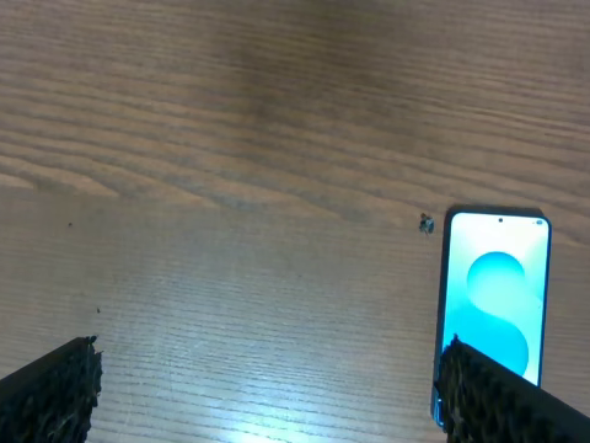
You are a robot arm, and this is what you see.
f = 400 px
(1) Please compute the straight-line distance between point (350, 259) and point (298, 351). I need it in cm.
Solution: 7.7 centimetres
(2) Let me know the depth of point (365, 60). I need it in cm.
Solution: 29.3 centimetres
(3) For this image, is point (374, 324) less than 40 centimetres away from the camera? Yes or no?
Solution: yes
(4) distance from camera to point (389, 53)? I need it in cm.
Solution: 29.5 centimetres
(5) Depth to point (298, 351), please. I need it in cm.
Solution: 29.0 centimetres
